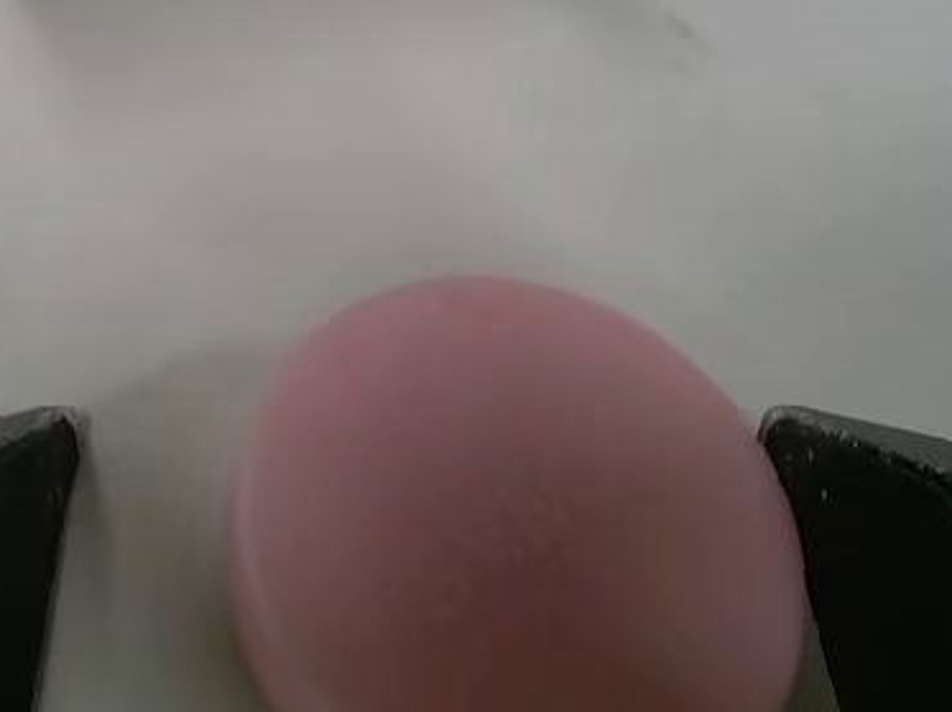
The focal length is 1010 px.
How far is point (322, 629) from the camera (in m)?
0.084
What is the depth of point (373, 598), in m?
0.084
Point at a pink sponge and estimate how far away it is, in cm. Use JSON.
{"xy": [511, 555], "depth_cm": 8.6}
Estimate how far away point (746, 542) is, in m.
0.085
